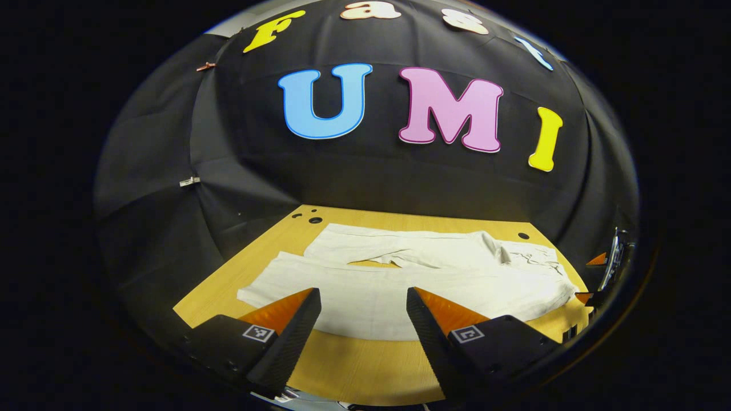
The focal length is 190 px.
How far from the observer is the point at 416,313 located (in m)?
0.121

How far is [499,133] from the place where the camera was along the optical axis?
441mm

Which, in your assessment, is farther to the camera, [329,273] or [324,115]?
[324,115]

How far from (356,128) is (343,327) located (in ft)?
2.012

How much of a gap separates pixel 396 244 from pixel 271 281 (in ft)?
1.226

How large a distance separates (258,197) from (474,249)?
92.0 cm

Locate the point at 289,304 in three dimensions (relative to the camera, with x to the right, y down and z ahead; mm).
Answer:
(-58, 82, 114)

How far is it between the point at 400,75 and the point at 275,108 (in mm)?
459

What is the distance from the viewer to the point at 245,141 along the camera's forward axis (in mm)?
617

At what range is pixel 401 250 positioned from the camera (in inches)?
20.24

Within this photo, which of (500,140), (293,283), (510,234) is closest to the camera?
(293,283)

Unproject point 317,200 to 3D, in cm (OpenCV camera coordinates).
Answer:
(-20.2, -4.5, 76.2)

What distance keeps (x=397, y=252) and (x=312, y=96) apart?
63.6 centimetres

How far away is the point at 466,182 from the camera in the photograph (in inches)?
22.93

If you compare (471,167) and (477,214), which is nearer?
(471,167)

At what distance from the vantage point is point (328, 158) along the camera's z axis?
2.067ft

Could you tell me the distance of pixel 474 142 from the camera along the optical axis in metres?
0.483

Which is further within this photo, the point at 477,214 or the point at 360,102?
the point at 477,214

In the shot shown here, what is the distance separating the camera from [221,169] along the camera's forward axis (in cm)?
62.6

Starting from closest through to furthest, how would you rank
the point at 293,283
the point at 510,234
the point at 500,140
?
1. the point at 293,283
2. the point at 500,140
3. the point at 510,234

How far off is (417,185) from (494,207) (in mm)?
349

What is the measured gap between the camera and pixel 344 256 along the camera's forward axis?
1.614ft

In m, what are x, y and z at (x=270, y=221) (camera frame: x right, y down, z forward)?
(-0.467, 0.067, 0.823)
